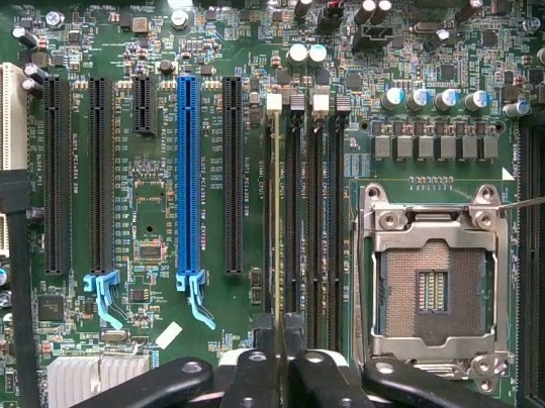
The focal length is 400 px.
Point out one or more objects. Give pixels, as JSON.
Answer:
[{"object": "ram", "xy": [276, 210]}]

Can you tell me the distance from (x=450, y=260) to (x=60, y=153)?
7.50 inches

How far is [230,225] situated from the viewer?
18.5 centimetres

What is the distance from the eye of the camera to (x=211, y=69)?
0.610ft

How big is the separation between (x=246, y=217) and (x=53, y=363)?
0.364 feet

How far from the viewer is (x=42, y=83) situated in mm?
178

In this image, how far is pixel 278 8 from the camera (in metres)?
0.188

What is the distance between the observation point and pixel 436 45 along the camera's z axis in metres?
0.189

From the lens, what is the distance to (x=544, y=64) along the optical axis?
0.646ft

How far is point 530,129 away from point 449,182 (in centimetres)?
4.5

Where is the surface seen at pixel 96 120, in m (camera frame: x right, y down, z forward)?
(-0.080, -0.038, 0.177)

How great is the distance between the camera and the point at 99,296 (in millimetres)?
172

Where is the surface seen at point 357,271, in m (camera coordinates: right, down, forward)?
(0.040, 0.032, 0.191)

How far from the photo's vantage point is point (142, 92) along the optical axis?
0.582 ft

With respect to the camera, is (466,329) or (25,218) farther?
(466,329)

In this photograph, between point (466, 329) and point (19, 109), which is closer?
point (19, 109)

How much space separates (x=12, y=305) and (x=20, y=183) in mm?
56
